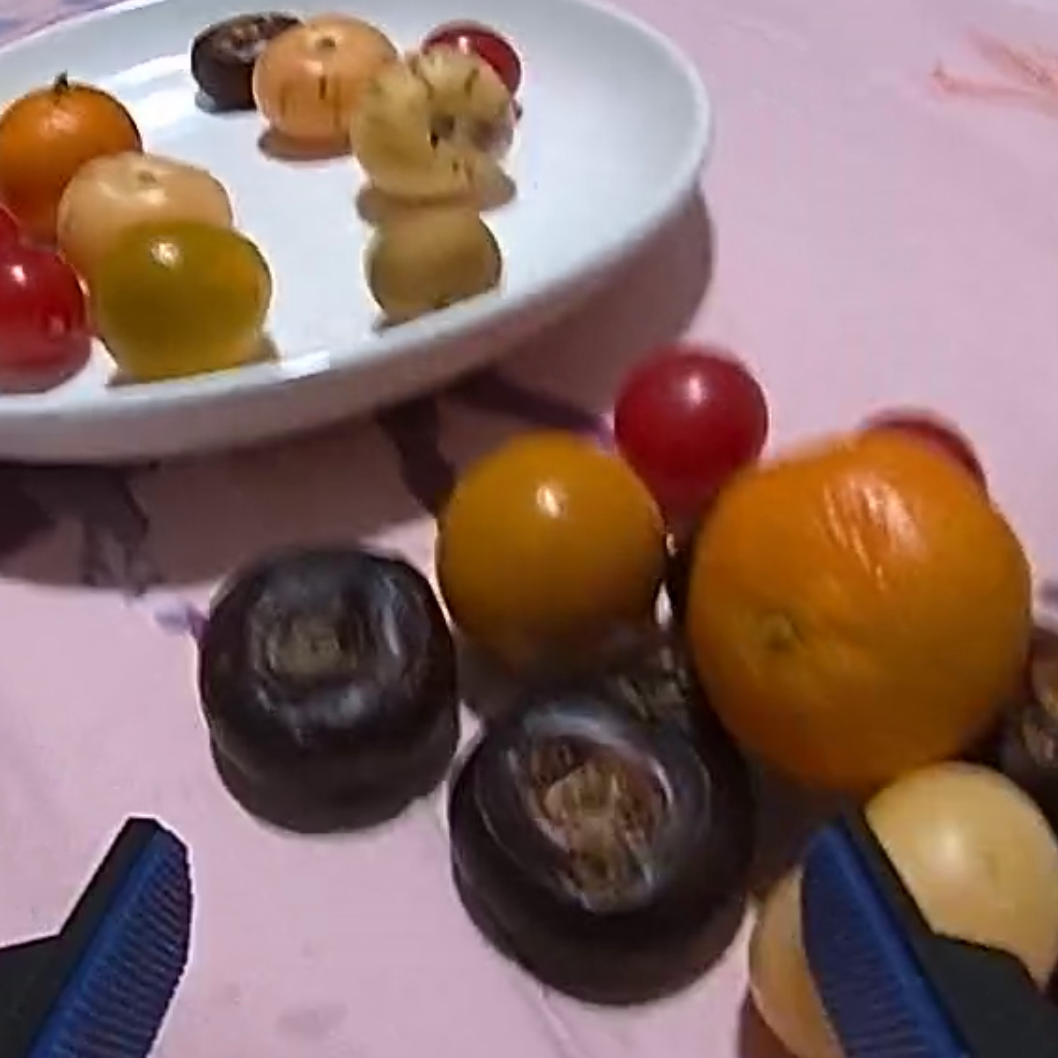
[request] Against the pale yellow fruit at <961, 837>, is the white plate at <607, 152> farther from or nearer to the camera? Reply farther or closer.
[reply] farther
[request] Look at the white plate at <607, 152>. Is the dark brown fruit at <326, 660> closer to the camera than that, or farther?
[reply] closer
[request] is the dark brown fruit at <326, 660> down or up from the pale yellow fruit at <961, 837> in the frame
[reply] up
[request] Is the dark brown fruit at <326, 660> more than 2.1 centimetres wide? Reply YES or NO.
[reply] YES
